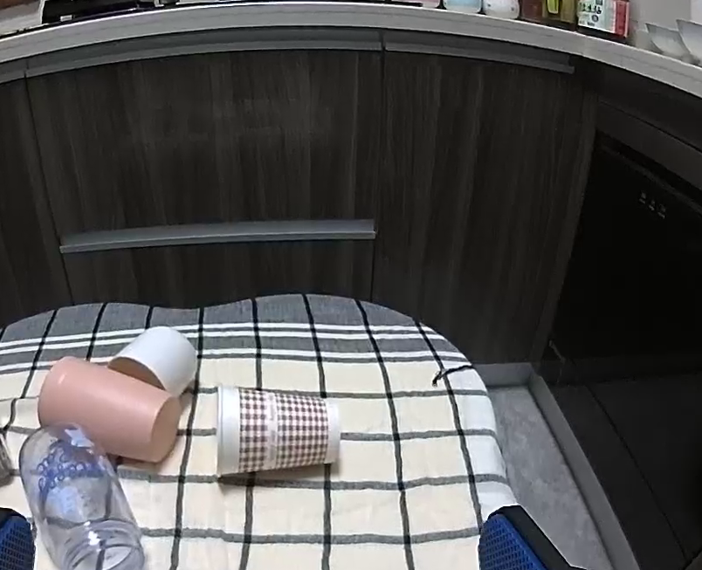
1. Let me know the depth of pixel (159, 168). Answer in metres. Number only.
0.876
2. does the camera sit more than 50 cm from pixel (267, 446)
No.
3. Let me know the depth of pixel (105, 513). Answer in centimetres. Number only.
29.4
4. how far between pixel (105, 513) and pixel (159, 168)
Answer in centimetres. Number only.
70.2
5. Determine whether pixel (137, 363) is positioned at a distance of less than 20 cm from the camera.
No.
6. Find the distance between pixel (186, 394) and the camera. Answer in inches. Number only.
19.0
